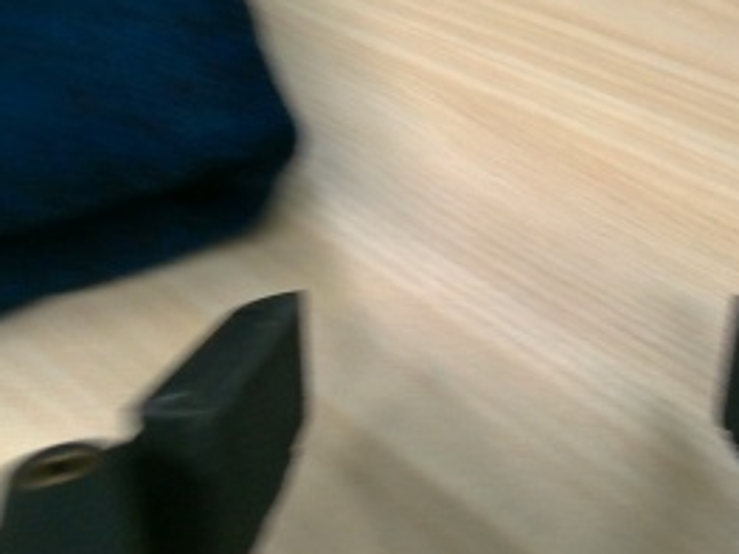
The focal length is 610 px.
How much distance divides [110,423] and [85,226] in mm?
44

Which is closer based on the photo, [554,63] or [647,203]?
[647,203]

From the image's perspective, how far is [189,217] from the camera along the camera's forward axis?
14.2 cm

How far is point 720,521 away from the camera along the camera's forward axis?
99 millimetres

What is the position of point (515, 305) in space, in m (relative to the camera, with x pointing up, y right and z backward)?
(-0.006, 0.030, -0.124)

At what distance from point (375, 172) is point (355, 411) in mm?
57

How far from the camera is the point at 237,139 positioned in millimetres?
132

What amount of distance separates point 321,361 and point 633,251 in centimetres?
7.0

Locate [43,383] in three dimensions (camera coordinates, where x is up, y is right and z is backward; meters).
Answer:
(-0.021, -0.064, -0.130)

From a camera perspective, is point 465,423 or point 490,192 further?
point 490,192

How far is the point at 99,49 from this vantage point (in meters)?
0.141

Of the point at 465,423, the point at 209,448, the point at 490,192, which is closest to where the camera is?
the point at 209,448

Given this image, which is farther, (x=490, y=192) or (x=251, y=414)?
(x=490, y=192)

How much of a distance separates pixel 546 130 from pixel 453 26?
43 mm

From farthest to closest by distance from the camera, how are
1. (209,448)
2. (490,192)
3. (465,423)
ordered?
(490,192) → (465,423) → (209,448)

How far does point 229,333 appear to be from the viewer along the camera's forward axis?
0.267ft

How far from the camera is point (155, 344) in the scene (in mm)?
131

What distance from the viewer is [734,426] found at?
3.34 inches

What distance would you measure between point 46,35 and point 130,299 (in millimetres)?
62

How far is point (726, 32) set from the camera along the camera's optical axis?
0.152m

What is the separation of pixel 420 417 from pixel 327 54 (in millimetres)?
100

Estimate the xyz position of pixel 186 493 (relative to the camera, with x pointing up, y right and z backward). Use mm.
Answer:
(-22, -18, -64)

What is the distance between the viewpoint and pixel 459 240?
0.133m
